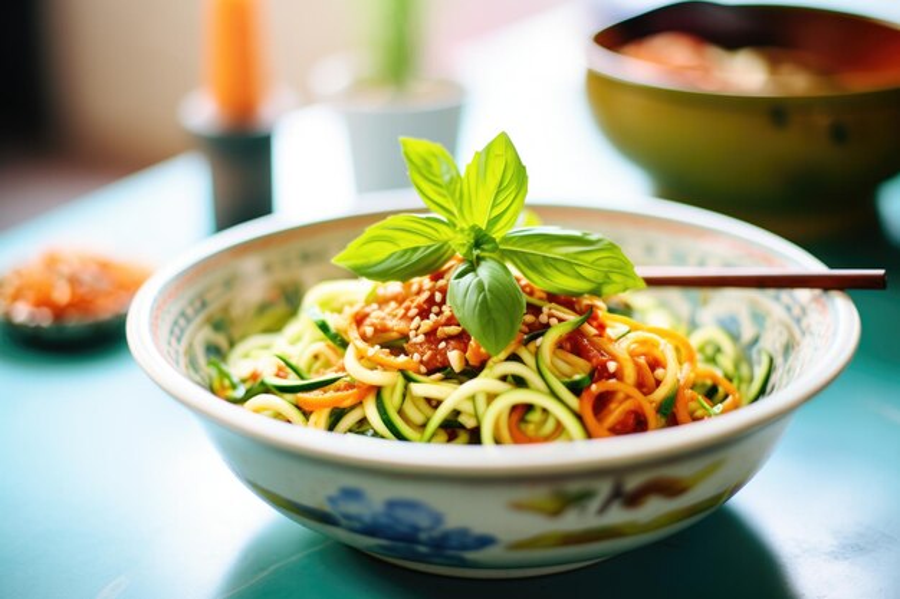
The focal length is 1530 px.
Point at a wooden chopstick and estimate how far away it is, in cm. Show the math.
Position in the image: (761, 277)
Edges: (637, 272), (884, 277)
Apparent size = √((884 − 637)² + (277 − 272)²) = 247 px
Physical size ≈ 7.4 cm
Depth = focal length × physical size / apparent size = 1530 × 7.4 / 247 = 45.8 cm
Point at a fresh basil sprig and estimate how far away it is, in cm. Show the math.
Position in the image: (485, 242)
Edges: (370, 227), (643, 285)
Apparent size = √((643 − 370)² + (285 − 227)²) = 279 px
Physical size ≈ 7.9 cm
Depth = focal length × physical size / apparent size = 1530 × 7.9 / 279 = 43.3 cm
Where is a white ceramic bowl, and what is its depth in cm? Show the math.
Position in the image: (490, 481)
Edges: (134, 355), (813, 395)
Apparent size = √((813 − 134)² + (395 − 355)²) = 680 px
Physical size ≈ 16.5 cm
Depth = focal length × physical size / apparent size = 1530 × 16.5 / 680 = 37.1 cm
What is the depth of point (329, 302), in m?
0.478
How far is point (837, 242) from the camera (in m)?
0.591
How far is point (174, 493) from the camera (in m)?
0.442
